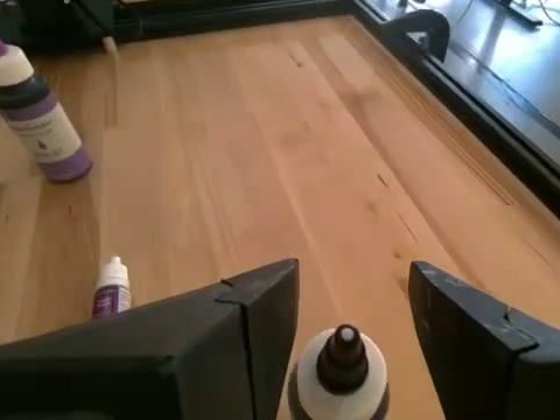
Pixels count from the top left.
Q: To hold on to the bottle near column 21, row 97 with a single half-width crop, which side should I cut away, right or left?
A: Right.
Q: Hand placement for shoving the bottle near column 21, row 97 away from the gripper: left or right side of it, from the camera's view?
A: Right.
